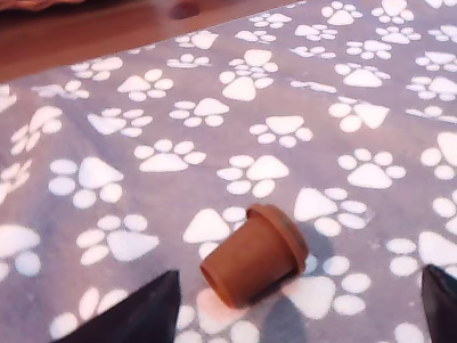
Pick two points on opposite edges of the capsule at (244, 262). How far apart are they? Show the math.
Real size ≈ 3.7 cm
Opposite edges: (211, 288), (295, 225)
Size in pixels = √((295 − 211)² + (288 − 225)²) = 105 px
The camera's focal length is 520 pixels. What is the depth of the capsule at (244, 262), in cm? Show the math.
Distance = focal length × real size ÷ size in pixels = 520 × 3.7 ÷ 105 = 18.3 cm
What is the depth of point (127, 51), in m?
0.36
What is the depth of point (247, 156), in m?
0.26
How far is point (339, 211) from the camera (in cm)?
22.6
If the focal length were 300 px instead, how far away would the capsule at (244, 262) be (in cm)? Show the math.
Distance = focal length × real size ÷ size in pixels = 300 × 3.7 ÷ 105 = 10.6 cm
